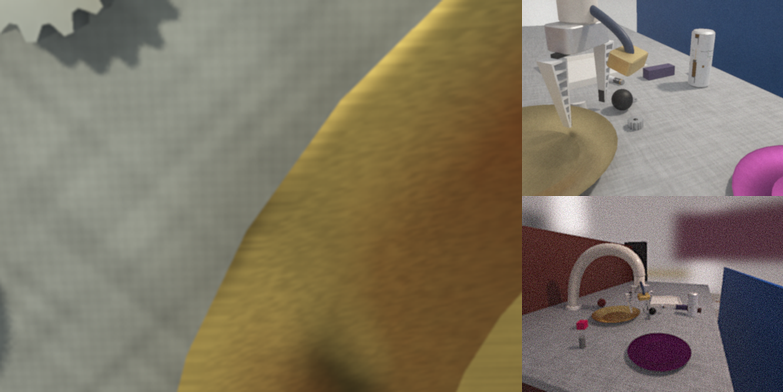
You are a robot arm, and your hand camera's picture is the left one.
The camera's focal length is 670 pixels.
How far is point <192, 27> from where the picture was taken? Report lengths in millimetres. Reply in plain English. Point <192, 27> appears at a camera distance of 112 mm.
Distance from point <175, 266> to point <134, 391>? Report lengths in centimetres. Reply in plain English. The distance from point <134, 391> to point <175, 266> is 2.9 cm.
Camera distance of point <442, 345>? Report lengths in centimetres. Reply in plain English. The distance between the lens and point <442, 345> is 12.8 cm.
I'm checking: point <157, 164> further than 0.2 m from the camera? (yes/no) No
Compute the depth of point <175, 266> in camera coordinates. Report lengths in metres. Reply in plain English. Measured from the camera, point <175, 266> is 0.126 m away.
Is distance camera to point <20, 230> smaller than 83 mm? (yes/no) No
